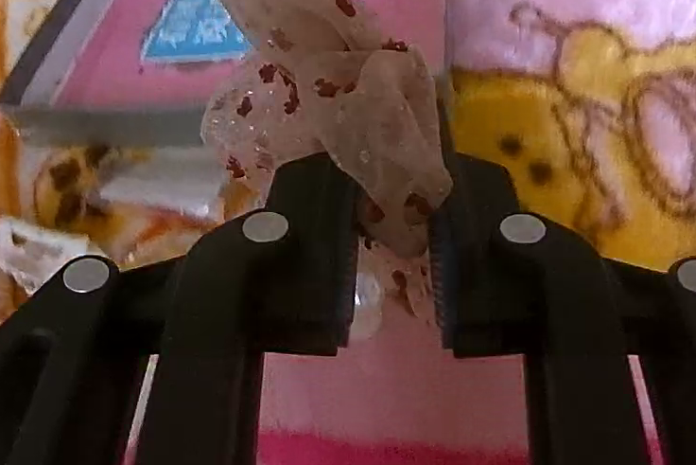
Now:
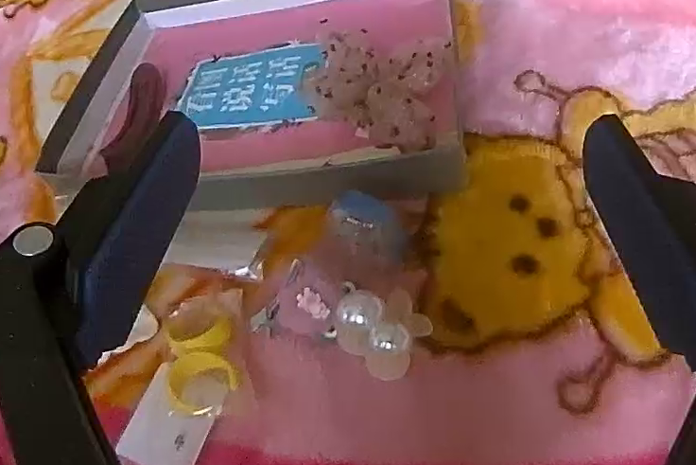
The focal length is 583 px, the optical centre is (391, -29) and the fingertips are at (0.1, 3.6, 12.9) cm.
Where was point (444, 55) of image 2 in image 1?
out of view
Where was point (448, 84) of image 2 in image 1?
[437, 16]
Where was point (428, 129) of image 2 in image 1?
[414, 63]
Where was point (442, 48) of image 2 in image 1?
out of view
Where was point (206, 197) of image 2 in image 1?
[173, 132]
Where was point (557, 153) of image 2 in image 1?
[553, 92]
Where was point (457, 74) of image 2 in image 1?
[447, 5]
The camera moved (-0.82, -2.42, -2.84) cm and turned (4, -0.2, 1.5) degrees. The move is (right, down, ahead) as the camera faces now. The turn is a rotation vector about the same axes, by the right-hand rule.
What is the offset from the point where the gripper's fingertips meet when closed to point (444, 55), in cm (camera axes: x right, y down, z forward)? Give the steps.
Match in image 1: out of view, so can't triangulate
Depth ≈ 38.9 cm
Right of the camera = (x − centre x) × depth ÷ focal length = (444 − 391) × 38.9 ÷ 583 = 3.5 cm
Down from the camera = (y − centre y) × depth ÷ focal length = (55 − (-29)) × 38.9 ÷ 583 = 5.6 cm
From the fingertips = (right, down, depth) − fingertips = (3.5, 5.6, 38.9) − (0.1, 3.6, 12.9) = (3.4, 2.0, 26.0) cm
Between the fingers? no
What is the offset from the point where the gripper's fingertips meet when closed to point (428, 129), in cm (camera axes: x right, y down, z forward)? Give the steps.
Match in image 1: (414, 63)
Lens distortion: too large to triangulate
Depth ≈ 34.4 cm
Right of the camera ≈ 2.3 cm
Down from the camera ≈ 9.6 cm
From the fingertips = (right, down, depth) − fingertips = (2.3, 9.6, 34.4) − (0.1, 3.6, 12.9) = (2.2, 6.0, 21.5) cm
Between the fingers? no
